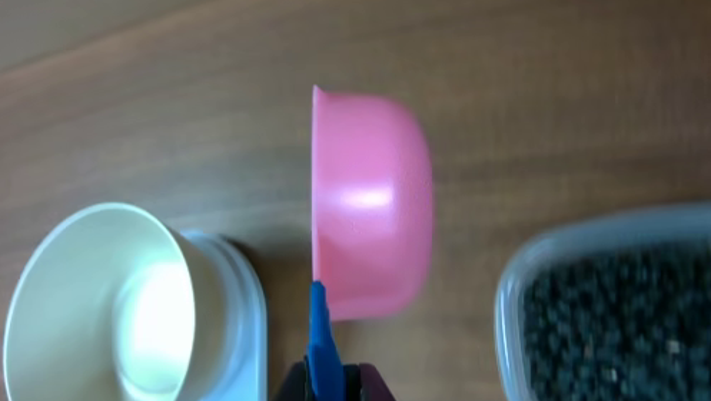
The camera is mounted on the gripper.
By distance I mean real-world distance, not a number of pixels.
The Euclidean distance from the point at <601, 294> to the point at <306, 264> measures 205 mm.
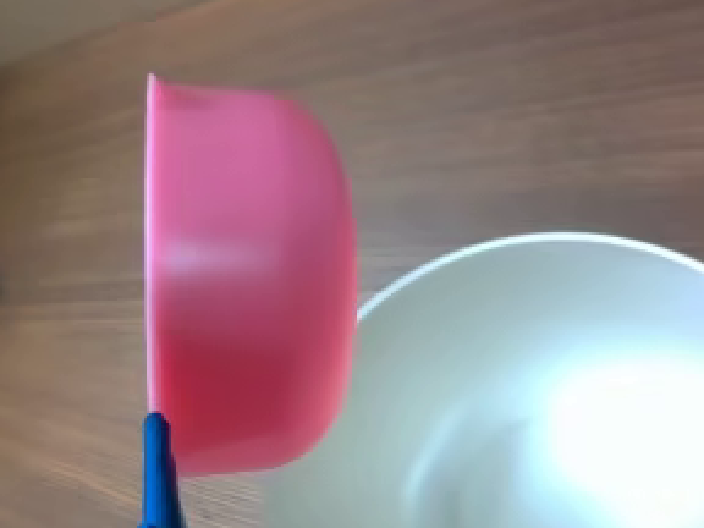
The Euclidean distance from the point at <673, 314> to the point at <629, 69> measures 175 mm.
